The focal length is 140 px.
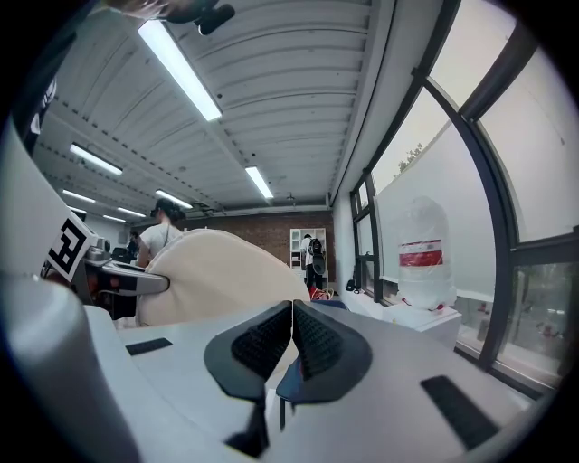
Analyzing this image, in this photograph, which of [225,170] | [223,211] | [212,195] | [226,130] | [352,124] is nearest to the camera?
[352,124]

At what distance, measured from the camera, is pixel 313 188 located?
11.602 feet

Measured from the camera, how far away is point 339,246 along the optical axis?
10.960 feet

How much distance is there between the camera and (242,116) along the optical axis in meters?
1.428

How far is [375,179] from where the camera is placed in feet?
6.556

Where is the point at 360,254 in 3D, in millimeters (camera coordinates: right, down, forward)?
(1419, 469, 2716)

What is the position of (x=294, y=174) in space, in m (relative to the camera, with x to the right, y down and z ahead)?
(0.018, -1.296, 2.885)

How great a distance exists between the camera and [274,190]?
3618 mm

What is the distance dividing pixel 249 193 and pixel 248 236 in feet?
4.512

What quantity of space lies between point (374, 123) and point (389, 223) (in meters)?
1.334

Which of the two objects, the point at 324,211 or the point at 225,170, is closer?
the point at 225,170

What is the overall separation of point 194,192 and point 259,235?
2.316 meters

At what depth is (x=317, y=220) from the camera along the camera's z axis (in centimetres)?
413.5

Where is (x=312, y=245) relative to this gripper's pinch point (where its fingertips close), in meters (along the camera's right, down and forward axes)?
(0.419, 0.231, 2.836)

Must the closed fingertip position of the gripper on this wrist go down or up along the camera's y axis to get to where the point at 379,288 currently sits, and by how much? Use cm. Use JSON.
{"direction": "down", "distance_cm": 79.7}

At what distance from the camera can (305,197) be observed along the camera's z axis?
408.9 centimetres

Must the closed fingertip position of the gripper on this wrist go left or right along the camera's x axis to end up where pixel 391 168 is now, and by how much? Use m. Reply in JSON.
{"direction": "right", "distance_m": 1.323}

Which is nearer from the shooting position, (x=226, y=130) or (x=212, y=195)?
(x=226, y=130)

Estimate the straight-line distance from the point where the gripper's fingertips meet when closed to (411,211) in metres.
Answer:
0.662

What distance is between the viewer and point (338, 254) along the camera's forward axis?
3411mm

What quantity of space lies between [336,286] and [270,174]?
10.806ft

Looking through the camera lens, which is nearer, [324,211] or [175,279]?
[175,279]

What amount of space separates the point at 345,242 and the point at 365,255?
1.953 ft

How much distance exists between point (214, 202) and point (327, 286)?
4324 millimetres

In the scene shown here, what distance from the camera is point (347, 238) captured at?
9.729 feet

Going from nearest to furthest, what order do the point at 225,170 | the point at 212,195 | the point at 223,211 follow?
the point at 225,170
the point at 212,195
the point at 223,211

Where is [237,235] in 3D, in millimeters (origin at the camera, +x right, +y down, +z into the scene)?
(-1830, 101, 4262)
